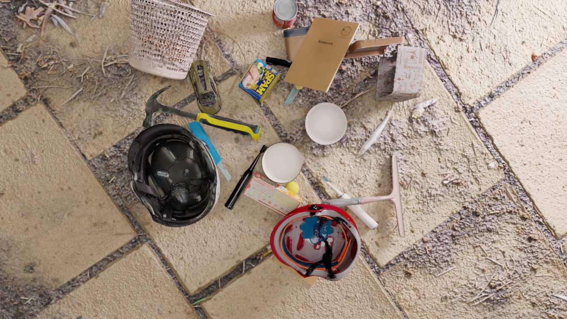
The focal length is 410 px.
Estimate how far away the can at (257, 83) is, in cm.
115.5
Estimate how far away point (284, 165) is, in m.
1.132
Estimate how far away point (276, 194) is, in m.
1.156
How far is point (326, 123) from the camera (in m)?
1.135
